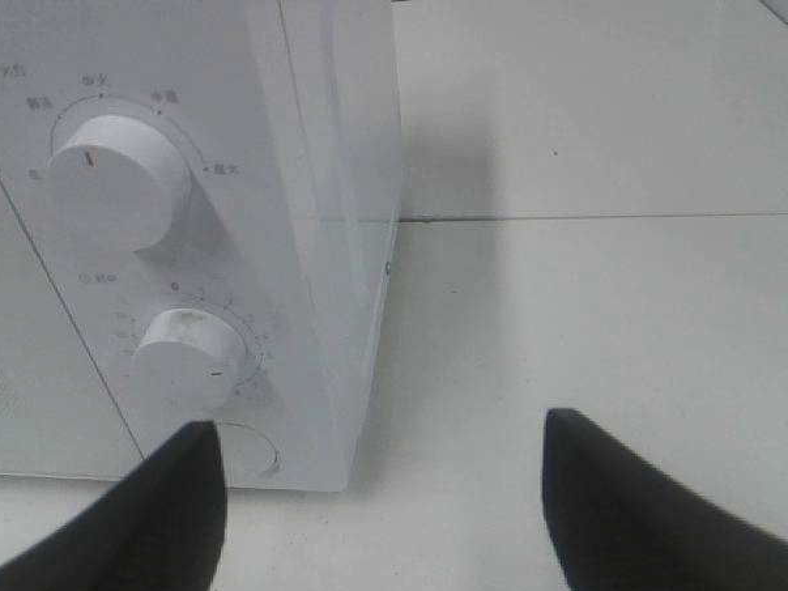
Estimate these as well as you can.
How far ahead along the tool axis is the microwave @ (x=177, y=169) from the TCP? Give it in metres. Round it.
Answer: 0.09 m from the fingertips.
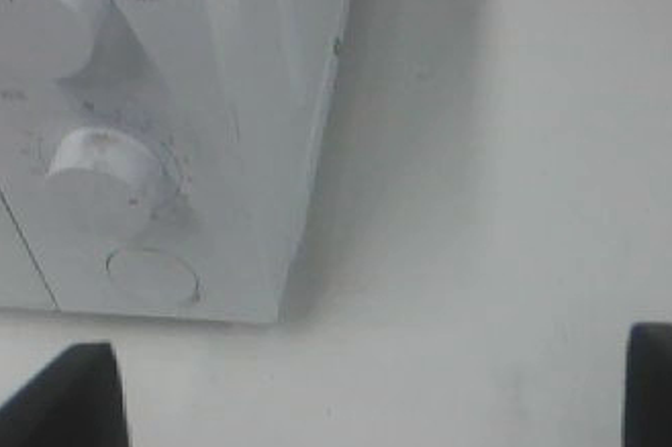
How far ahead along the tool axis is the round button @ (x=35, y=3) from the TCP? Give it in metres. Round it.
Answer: 0.17 m from the fingertips.
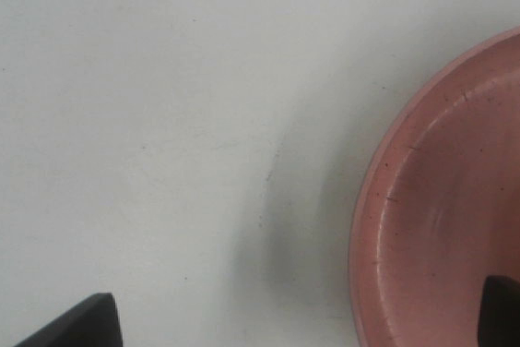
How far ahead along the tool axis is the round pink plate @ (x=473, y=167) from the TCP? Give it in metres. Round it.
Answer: 0.10 m from the fingertips.
